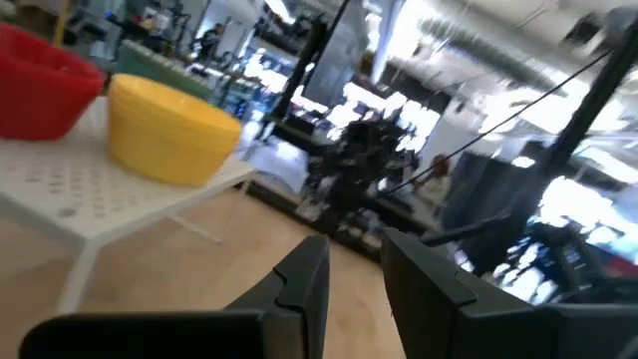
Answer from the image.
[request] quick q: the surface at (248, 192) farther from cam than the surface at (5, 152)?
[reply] yes
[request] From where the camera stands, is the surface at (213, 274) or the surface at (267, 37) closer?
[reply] surface at (213, 274)
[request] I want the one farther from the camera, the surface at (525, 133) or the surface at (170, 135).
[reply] surface at (525, 133)
